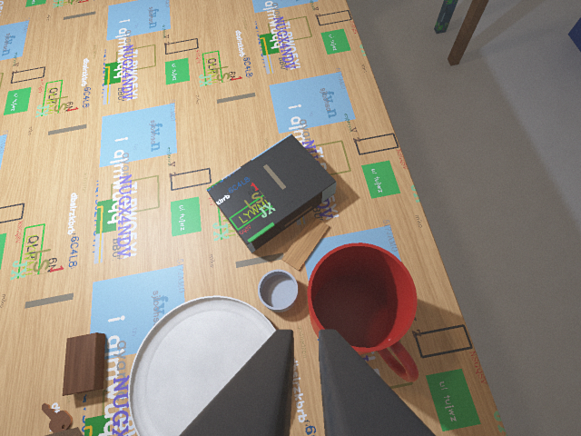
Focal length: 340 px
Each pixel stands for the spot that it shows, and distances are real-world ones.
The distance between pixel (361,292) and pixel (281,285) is 9.2 cm.
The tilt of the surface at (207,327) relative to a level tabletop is 0°.
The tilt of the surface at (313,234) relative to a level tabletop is 0°.
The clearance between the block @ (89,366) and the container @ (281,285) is 18.3 cm.
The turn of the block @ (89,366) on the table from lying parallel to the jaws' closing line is 79°.
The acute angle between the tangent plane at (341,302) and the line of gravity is 90°.
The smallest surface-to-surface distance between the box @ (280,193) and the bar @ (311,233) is 0.8 cm.
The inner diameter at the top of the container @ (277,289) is 4.1 cm.
